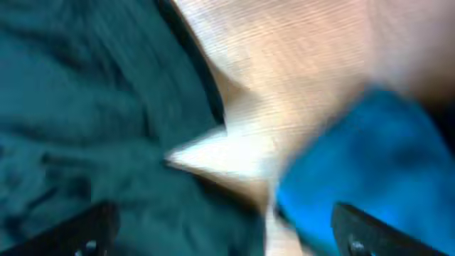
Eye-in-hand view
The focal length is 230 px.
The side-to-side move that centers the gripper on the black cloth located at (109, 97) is 11 centimetres left.
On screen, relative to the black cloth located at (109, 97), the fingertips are lower.
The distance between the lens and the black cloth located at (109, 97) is 21 centimetres.
